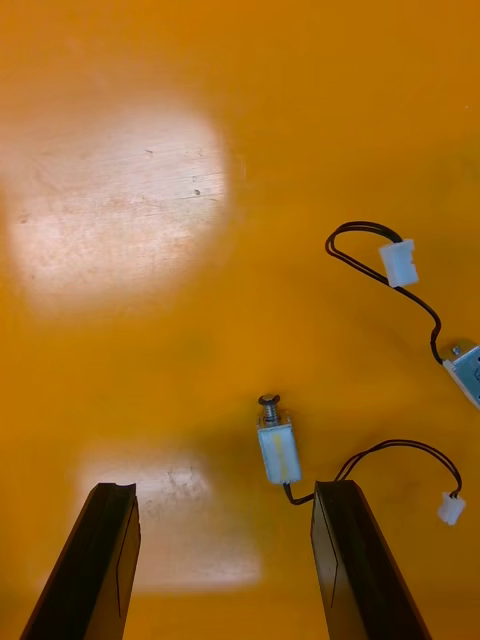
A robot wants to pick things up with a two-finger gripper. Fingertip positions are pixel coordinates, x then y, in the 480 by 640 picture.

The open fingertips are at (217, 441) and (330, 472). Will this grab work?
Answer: Yes

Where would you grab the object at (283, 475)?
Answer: [[227, 439], [328, 426]]

